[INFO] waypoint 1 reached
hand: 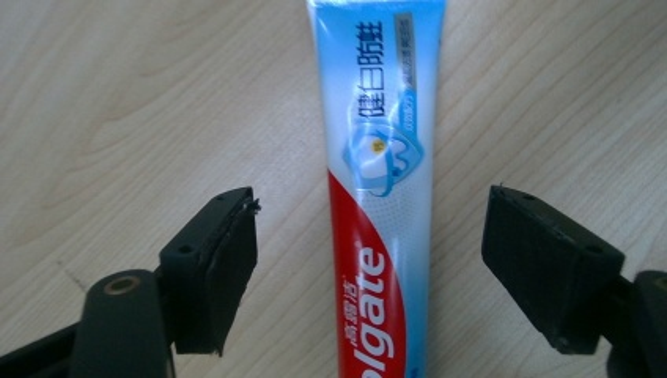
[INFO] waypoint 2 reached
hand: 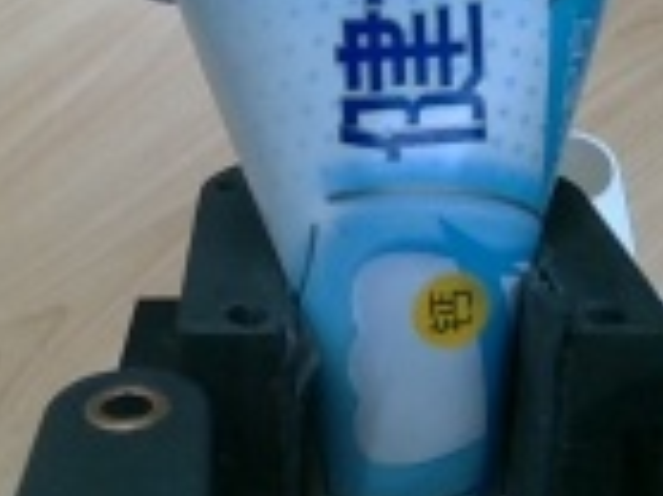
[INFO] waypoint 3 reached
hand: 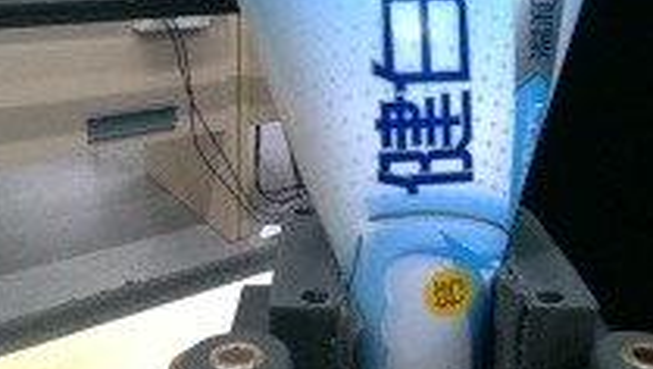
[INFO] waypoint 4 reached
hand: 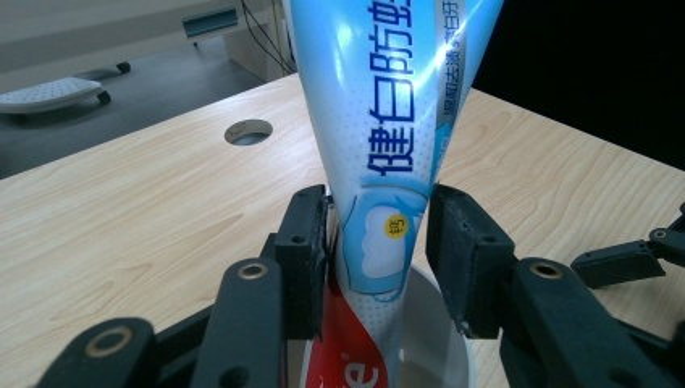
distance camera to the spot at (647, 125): 42.5cm
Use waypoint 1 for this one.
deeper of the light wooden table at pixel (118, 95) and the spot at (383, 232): the light wooden table at pixel (118, 95)
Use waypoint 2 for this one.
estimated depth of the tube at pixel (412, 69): 8.0cm
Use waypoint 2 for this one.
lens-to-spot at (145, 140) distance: 37.4cm
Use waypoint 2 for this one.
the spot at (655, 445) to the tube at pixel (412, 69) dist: 3.4cm
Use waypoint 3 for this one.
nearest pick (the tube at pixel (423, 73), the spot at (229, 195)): the tube at pixel (423, 73)
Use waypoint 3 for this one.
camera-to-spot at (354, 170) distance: 8.2cm
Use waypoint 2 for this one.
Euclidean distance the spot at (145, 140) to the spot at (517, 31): 30.6cm
